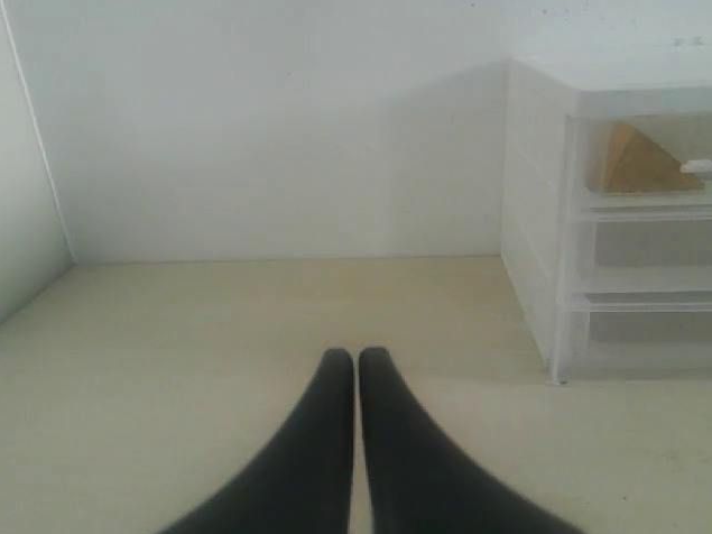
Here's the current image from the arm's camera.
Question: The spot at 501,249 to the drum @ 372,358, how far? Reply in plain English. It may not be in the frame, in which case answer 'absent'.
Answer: absent

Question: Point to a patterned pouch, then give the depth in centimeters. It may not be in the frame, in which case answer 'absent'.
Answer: absent

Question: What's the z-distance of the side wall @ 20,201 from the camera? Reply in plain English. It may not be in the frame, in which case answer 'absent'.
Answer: About 65.6cm.

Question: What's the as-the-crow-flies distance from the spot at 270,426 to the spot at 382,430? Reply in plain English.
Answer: Looks like 37.5cm.

